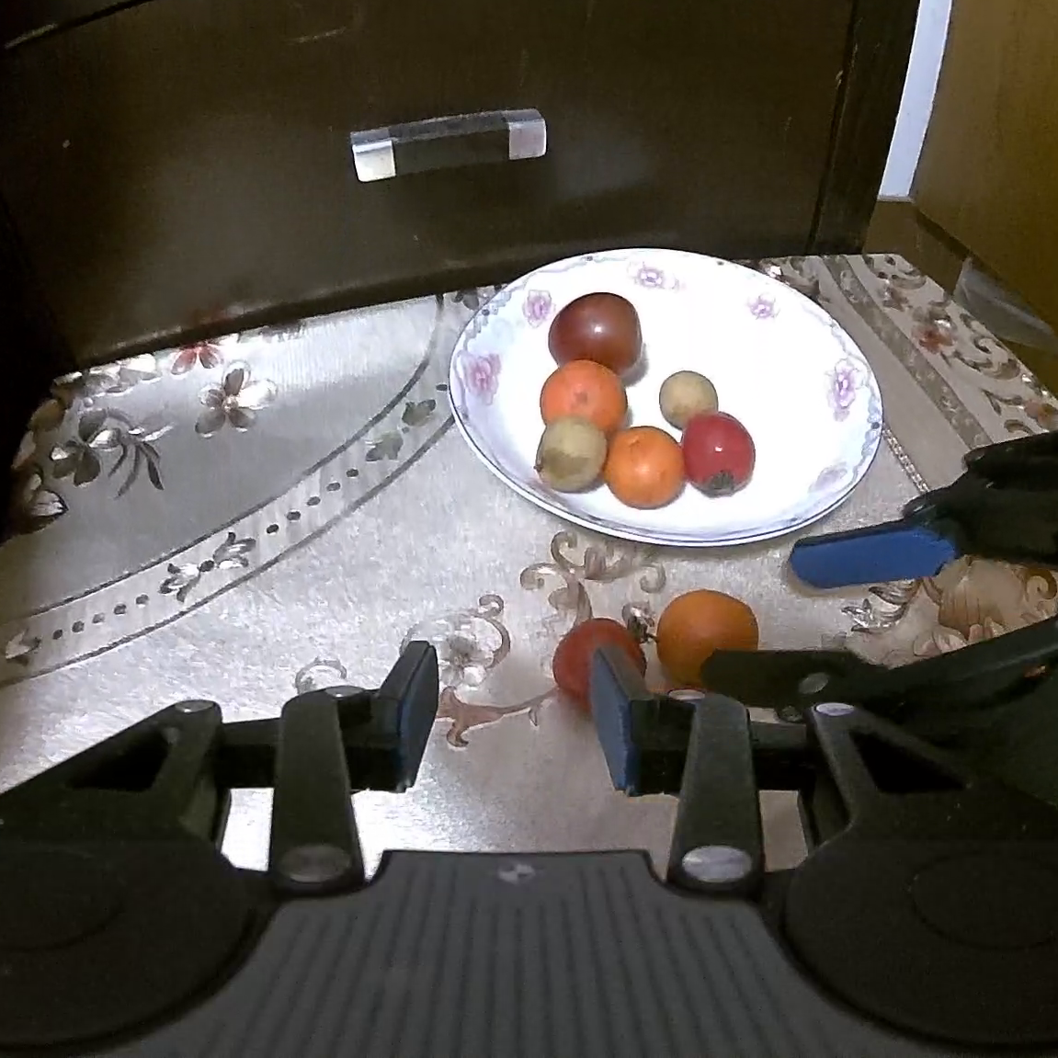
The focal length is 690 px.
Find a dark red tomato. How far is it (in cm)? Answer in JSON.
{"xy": [597, 329], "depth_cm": 27.7}
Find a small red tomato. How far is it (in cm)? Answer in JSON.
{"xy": [715, 441], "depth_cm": 24.8}
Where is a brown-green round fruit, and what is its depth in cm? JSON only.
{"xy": [572, 446], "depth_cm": 24.1}
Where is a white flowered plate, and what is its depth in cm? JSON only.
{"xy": [781, 362], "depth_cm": 30.1}
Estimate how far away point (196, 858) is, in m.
0.057
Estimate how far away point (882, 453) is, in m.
0.280
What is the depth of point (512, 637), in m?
0.234
